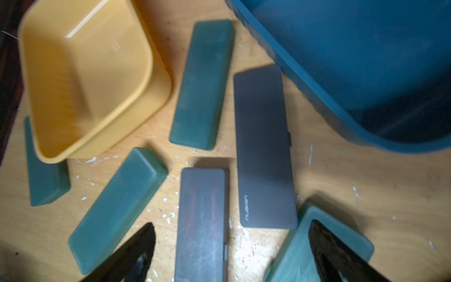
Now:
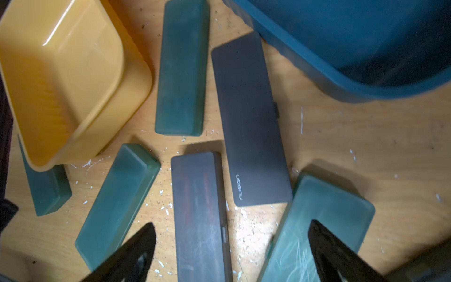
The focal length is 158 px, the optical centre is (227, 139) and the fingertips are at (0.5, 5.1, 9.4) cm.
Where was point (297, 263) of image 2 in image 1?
out of view
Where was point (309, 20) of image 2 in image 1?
[325, 62]
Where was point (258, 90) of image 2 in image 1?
[275, 119]
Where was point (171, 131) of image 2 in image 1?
[185, 143]
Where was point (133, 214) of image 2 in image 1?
[133, 218]
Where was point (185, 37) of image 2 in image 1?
[210, 57]
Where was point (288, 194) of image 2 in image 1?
[293, 221]
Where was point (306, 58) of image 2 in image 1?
[320, 96]
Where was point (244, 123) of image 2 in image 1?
[258, 146]
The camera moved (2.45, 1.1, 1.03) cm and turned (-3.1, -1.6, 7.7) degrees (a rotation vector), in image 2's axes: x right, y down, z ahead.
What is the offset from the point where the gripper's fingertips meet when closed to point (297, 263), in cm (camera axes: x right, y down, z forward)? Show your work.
In image 1: out of view, so can't triangulate
Depth ≈ 16.5 cm
Right of the camera ≈ 7.3 cm
Down from the camera ≈ 12.1 cm
From the fingertips = (right, down, depth) - fingertips = (7.3, 12.1, 16.5) - (0.5, 5.1, 9.4) = (6.8, 7.0, 7.1) cm
Between the fingers? no
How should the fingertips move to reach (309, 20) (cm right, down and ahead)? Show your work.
In image 1: (325, 62)
Lens distortion: small, but non-square pixels can throw off triangulation
Depth ≈ 19.7 cm
Right of the camera ≈ 10.1 cm
Down from the camera ≈ -13.9 cm
From the fingertips = (right, down, depth) - fingertips = (10.1, -13.9, 19.7) - (0.5, 5.1, 9.4) = (9.6, -19.0, 10.3) cm
Between the fingers? no
